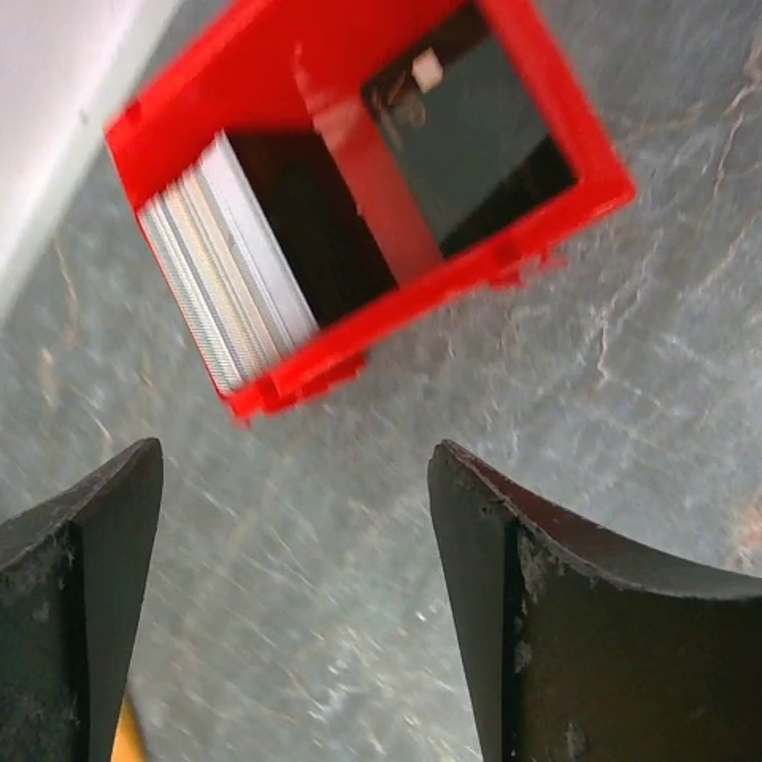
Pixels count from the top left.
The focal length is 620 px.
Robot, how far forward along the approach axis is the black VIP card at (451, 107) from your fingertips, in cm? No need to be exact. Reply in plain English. To be level with the black VIP card at (451, 107), the gripper must still advance 15 cm.
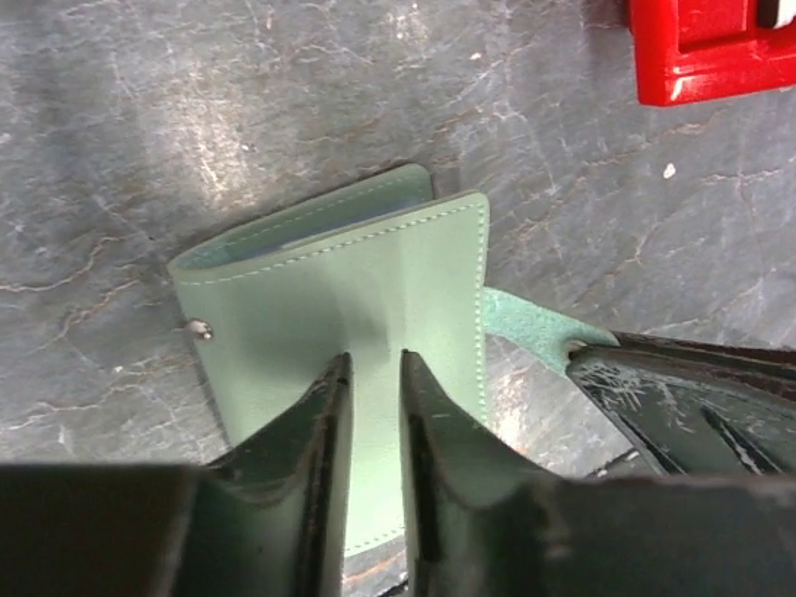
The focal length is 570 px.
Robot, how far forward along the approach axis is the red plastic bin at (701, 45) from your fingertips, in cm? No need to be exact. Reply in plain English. To be level with the red plastic bin at (701, 45), the gripper must still advance 6 cm.
